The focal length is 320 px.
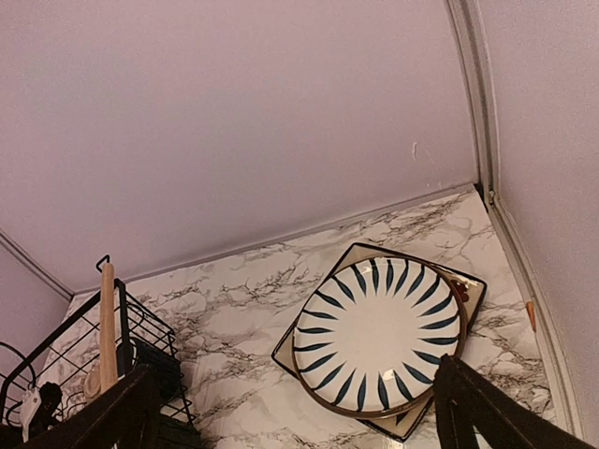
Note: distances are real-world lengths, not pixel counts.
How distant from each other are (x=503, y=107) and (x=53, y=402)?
687 millimetres

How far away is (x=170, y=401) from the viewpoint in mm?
423

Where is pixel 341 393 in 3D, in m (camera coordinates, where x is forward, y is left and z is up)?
(0.317, -0.054, -0.187)

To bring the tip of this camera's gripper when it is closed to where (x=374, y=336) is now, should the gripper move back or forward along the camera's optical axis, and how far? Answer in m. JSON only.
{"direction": "forward", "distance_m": 0.259}

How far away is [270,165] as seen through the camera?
0.501 m

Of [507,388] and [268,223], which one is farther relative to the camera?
[268,223]

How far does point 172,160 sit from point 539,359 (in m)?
0.589

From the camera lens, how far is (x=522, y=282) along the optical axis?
14.20 inches

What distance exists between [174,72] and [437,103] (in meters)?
0.370

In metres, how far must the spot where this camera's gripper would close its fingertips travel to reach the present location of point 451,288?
0.302

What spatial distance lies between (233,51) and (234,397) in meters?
0.468

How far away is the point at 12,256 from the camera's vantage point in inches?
29.18

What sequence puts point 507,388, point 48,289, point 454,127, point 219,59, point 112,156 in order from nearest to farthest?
point 507,388, point 219,59, point 454,127, point 112,156, point 48,289

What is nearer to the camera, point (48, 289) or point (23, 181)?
point (23, 181)

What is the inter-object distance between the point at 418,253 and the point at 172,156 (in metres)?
0.412

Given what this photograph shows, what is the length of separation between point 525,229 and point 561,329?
15.3 cm

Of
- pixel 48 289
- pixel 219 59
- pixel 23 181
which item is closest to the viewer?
pixel 219 59

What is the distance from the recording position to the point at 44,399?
0.279 metres

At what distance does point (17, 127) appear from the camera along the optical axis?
455 millimetres

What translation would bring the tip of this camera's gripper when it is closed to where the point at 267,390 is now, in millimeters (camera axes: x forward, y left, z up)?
(301, 34, -175)

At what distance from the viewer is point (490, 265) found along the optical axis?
0.367m

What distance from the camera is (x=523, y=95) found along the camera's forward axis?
0.848 feet

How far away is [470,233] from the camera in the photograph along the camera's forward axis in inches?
16.34

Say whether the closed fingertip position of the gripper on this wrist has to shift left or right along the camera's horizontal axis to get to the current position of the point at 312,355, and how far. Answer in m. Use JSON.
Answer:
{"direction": "right", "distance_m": 0.024}

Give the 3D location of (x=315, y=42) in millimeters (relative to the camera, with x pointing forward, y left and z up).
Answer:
(360, -30, 224)

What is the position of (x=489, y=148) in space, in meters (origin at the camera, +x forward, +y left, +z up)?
(0.415, -0.297, 0.111)

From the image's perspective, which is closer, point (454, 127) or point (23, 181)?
point (454, 127)
